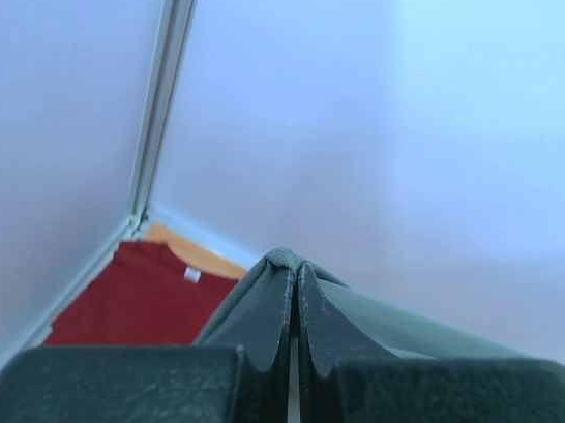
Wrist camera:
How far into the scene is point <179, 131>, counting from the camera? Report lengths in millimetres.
about 678 millimetres
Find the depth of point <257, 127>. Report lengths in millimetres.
about 627 millimetres
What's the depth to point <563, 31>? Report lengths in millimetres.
about 434 millimetres
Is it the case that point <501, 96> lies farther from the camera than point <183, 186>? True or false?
false
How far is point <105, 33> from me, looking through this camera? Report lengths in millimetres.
about 423 millimetres
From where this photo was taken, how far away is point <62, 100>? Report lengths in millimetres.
about 412 millimetres
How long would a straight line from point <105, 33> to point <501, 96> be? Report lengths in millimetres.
about 462 millimetres
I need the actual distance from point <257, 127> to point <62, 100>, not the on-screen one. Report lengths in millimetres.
about 282 millimetres
